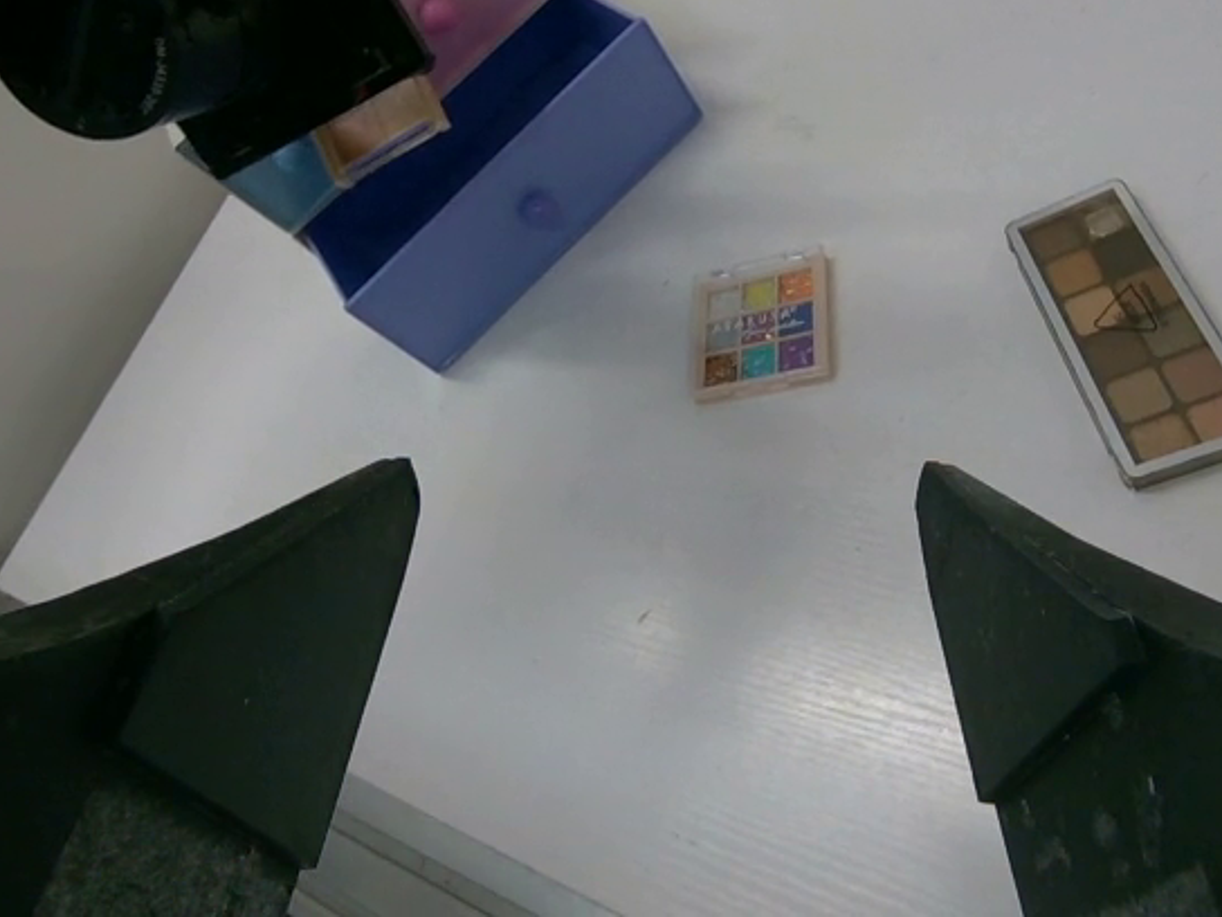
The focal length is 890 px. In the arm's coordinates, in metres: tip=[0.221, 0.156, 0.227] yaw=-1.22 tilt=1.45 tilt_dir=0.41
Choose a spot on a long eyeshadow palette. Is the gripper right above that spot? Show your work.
Long eyeshadow palette: pixel (1173, 401)
Spot straight below the gripper: (966, 714)
Error right in the image ≈ 0.093 m
Error up in the image ≈ 0.100 m
Image right, in the arm's axes = (cos(yaw), sin(yaw)) = (cos(-1.22), sin(-1.22)) = (0.344, -0.939)
Image up, in the arm's axes = (-sin(yaw), cos(yaw)) = (0.939, 0.344)
Move = error right × image right + error up × image up = 0.093 × (0.344, -0.939) + 0.100 × (0.939, 0.344) = (0.126, -0.053) m
Goal = tip + move = (0.221, 0.156) + (0.126, -0.053) = (0.347, 0.103) m
Distance to move = √(0.126² + (-0.053)²) = 0.137 m
Lined up (within 0.02 m)? 0.137 ≥ 0.02, so no
